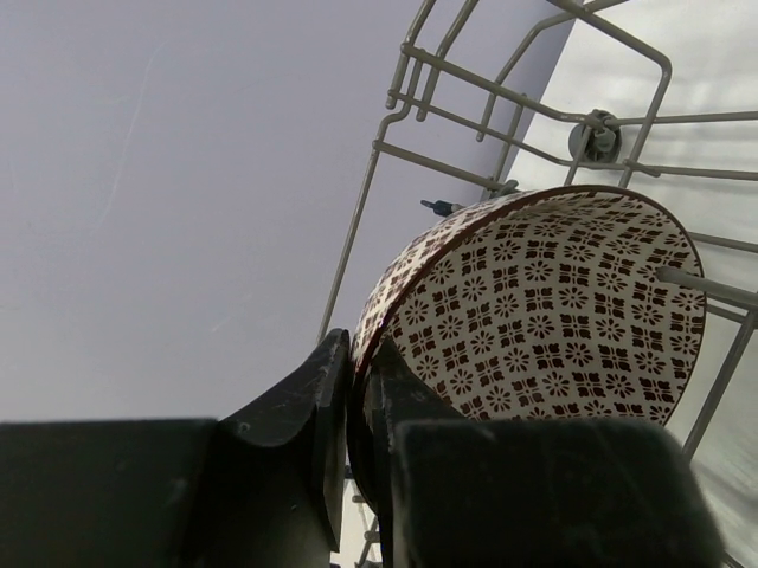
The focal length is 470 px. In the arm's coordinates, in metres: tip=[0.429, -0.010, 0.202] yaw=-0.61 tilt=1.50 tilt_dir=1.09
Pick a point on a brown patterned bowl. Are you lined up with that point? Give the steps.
Brown patterned bowl: at (557, 308)
Where the gripper would land if lowered straight down: (569, 381)
Offset right in the picture ≈ 0.012 m (as if seen from straight overhead; perspective puts the point's pixel left of the landing spot)
Offset up in the picture ≈ 0.024 m
Picture right, in the arm's axes = (cos(yaw), sin(yaw)) = (cos(-0.61), sin(-0.61)) = (0.820, -0.573)
Picture up, in the arm's axes = (-sin(yaw), cos(yaw)) = (0.573, 0.820)
Move = offset right × picture right + offset up × picture up = 0.012 × (0.820, -0.573) + 0.024 × (0.573, 0.820) = (0.024, 0.013) m
New position = tip + move = (0.429, -0.010) + (0.024, 0.013) = (0.453, 0.003) m
Length of the move = √(0.024² + 0.013²) = 0.027 m
Lined up (within 0.02 m)? 0.027 ≥ 0.02, so no
